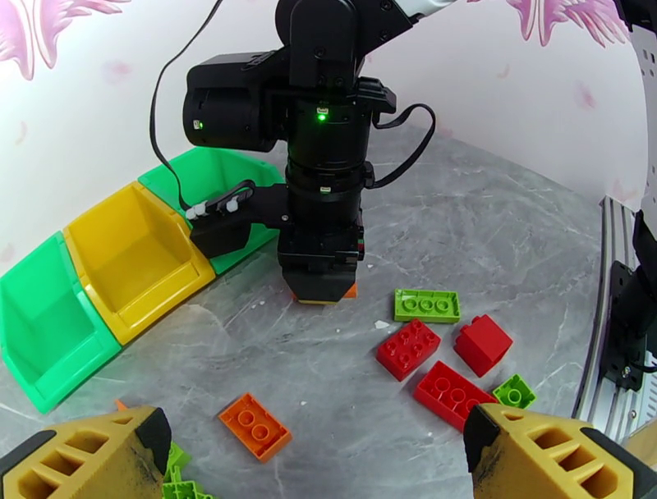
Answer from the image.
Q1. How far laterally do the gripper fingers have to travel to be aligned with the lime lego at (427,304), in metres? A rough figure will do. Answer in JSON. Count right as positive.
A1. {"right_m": 0.10}

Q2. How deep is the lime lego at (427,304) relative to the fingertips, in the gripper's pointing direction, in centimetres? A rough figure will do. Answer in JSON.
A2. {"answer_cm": 20}

